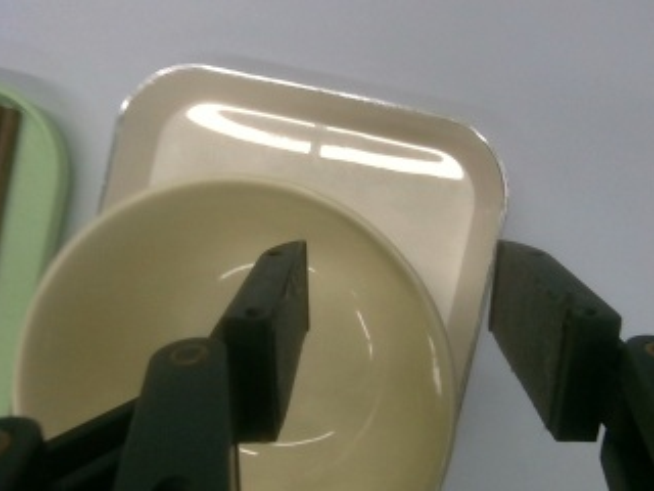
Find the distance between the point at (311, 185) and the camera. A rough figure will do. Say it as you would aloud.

seven inches

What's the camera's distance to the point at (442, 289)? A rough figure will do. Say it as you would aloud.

seven inches

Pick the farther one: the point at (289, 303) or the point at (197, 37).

the point at (197, 37)

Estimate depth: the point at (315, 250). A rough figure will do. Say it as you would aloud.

seven inches

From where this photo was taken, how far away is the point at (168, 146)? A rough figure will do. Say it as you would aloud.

eight inches

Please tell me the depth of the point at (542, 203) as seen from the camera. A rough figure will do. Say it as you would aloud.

seven inches

